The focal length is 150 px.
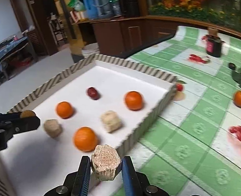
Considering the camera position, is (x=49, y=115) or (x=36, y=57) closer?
(x=49, y=115)

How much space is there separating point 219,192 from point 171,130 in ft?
0.386

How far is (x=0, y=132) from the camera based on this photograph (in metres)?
0.098

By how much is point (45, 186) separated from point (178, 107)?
0.248 meters

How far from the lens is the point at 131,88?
11.95 inches

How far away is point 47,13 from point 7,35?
4.630ft

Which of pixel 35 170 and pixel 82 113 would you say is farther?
pixel 82 113

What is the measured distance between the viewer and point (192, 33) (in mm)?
538

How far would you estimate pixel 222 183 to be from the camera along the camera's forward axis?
0.445 feet

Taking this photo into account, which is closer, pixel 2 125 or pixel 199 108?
pixel 2 125

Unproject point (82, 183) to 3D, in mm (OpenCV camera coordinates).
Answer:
(-22, 51, 77)

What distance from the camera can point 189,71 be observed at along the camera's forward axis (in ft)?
1.143

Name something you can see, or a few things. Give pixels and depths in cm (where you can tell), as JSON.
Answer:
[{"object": "orange", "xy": [240, 99]}, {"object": "pale hexagonal block", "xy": [106, 164], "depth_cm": 10.5}]

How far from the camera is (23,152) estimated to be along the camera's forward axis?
0.205 m

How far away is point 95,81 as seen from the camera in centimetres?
34.0

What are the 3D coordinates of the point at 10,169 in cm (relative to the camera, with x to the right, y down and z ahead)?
(-18.2, 11.2, 17.8)

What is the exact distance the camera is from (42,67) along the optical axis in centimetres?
285.8

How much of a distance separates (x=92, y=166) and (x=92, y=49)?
1957 mm
